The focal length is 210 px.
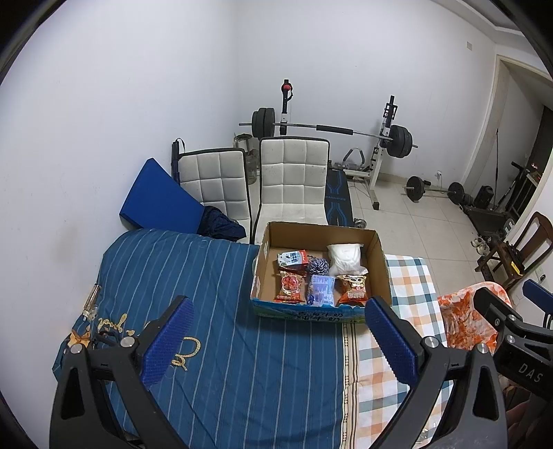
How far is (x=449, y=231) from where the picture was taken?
5.772 feet

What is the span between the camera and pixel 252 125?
1.633 meters

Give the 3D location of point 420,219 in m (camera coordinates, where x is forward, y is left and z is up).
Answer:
(1.862, -1.477, 0.155)

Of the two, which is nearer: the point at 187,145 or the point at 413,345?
the point at 413,345

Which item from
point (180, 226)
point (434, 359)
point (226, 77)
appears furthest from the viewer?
point (226, 77)

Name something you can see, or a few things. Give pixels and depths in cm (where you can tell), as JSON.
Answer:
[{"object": "blue packet", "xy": [320, 289], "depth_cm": 53.2}, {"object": "white plastic bag", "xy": [344, 257], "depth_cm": 57.7}, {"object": "small carton", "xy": [292, 257], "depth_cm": 60.6}, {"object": "blue striped cover", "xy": [194, 276], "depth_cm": 59.0}, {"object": "open cardboard box", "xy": [263, 266]}, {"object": "blue-white yarn ball", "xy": [318, 267], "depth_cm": 57.0}]

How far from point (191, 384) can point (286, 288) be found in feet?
1.155

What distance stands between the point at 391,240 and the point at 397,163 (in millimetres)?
1077

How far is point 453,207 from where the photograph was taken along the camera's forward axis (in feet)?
6.757

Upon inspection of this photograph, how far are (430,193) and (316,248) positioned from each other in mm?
2506

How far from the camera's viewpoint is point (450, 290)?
4.211 ft

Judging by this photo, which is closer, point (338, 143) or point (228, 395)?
point (228, 395)

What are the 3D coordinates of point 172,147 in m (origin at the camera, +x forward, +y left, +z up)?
(0.935, 0.545, 0.447)

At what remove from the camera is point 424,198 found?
213.3 centimetres

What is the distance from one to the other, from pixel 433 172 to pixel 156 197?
112.48 inches

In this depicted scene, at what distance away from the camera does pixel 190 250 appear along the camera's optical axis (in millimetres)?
649

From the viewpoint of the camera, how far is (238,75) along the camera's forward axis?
5.238 ft

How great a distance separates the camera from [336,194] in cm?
177.3
